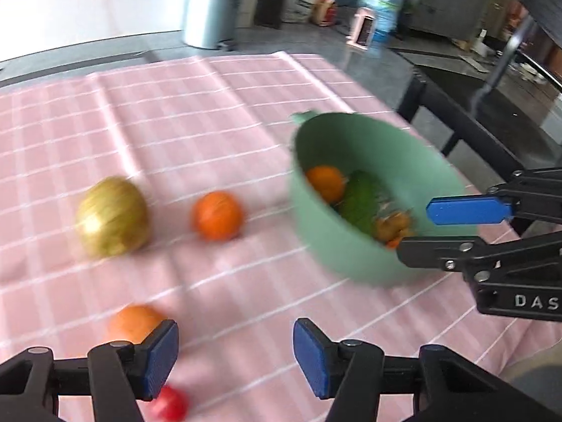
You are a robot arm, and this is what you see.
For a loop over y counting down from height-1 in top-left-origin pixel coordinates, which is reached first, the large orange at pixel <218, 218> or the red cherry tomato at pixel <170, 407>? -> the red cherry tomato
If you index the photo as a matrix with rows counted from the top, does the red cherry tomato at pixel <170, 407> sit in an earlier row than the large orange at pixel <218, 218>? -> no
